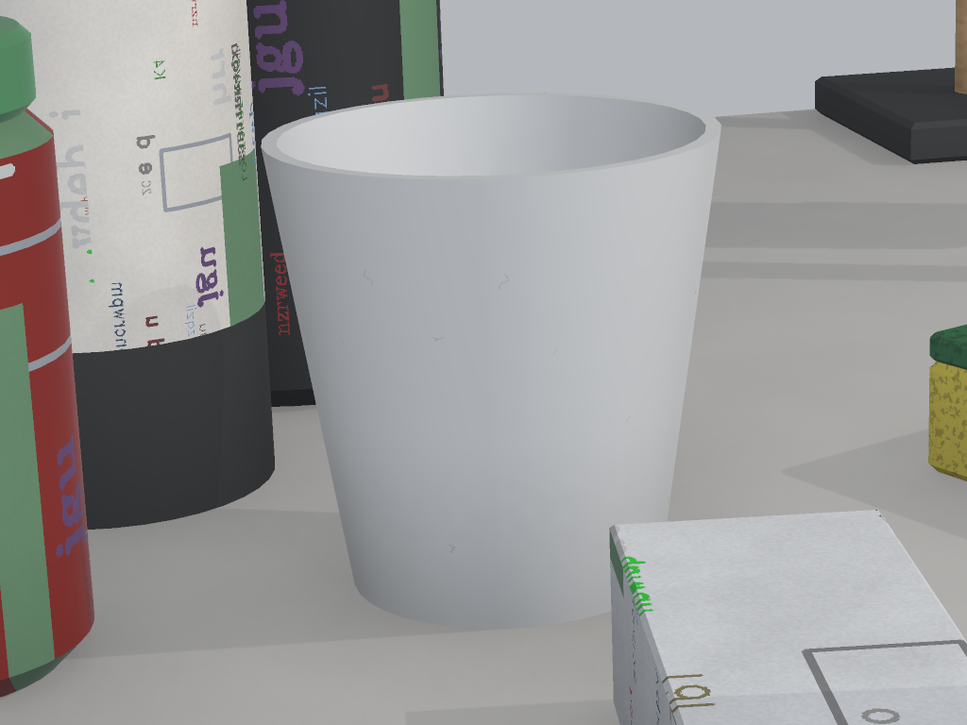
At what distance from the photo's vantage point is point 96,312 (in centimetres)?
53.1

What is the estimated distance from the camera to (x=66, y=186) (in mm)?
523

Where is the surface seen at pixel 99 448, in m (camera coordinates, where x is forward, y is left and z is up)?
(0.539, 0.083, -0.019)

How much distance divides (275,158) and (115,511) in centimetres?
11.1

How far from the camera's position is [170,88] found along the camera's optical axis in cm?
52.6

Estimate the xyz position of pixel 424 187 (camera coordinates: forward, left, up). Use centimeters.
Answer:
(44.5, 1.1, 3.1)

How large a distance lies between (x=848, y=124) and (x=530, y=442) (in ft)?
1.69

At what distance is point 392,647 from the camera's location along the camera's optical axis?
47.3 cm

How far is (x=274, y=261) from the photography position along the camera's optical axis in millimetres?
612

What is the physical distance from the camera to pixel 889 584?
1.314 feet

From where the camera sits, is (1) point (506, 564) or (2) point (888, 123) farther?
(2) point (888, 123)

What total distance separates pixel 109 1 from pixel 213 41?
0.03 metres

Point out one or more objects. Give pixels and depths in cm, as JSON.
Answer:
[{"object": "cup", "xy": [496, 335], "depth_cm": 45.5}]

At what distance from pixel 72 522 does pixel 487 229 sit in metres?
0.09

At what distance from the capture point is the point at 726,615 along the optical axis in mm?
390

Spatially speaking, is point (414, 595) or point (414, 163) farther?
point (414, 163)

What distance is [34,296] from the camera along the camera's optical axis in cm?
44.2

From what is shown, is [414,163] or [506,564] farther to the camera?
[414,163]
